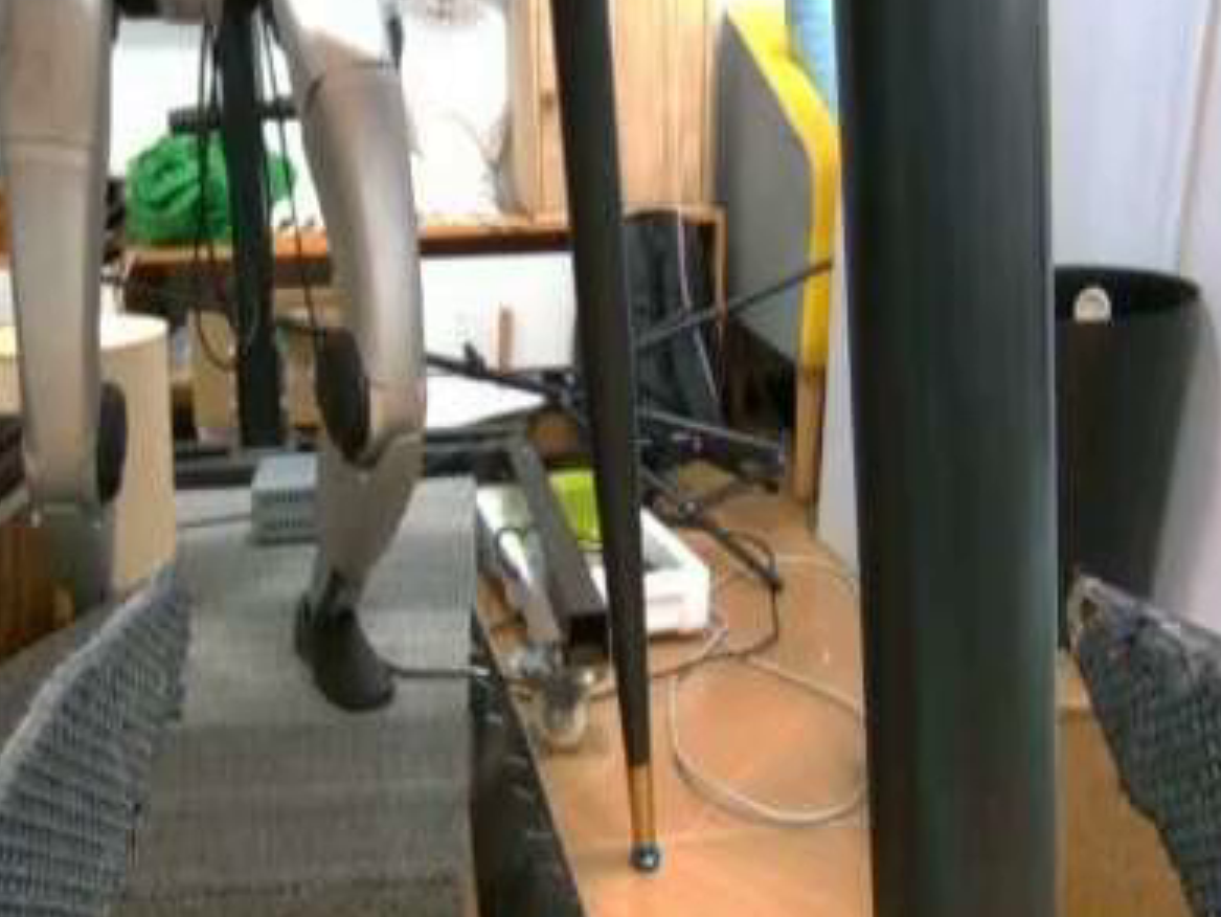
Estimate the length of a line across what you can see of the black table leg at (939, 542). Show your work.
Physical span ≈ 5.0 cm
Endpoints: (865, 544), (1053, 541)
Span in pixels = √((1053 − 865)² + (544 − 541)²) = 188 px
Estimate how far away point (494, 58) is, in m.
2.320
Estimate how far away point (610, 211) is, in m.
0.851
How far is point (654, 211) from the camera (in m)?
2.148
